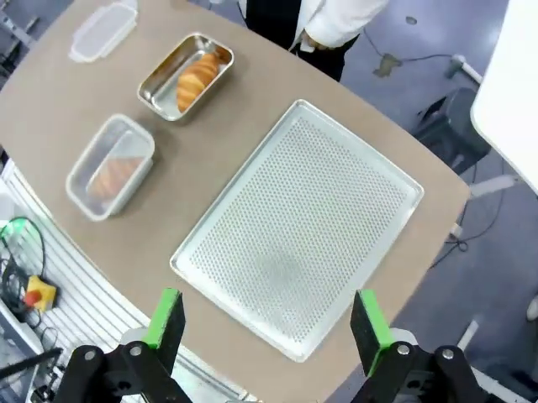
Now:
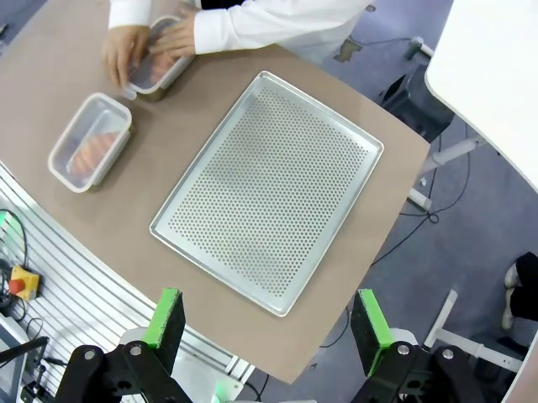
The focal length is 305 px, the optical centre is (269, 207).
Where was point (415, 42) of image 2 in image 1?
[457, 60]
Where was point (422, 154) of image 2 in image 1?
[462, 199]
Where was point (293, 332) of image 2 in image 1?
[310, 377]
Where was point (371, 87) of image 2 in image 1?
[409, 106]
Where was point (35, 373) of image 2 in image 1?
[47, 378]
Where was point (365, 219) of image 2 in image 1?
[396, 268]
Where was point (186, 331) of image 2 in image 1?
[201, 359]
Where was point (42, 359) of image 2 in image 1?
[55, 367]
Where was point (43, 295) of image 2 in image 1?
[59, 307]
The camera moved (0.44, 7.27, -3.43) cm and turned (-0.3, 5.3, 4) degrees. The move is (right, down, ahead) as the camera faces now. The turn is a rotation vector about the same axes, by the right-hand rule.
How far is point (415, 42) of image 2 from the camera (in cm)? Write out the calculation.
Same point in image 1: (457, 60)
Lens distortion: too large to triangulate
Estimated depth: about 154.4 cm
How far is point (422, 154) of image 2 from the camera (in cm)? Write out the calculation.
Same point in image 1: (462, 199)
Lens distortion: too large to triangulate
Estimated depth: about 62.0 cm
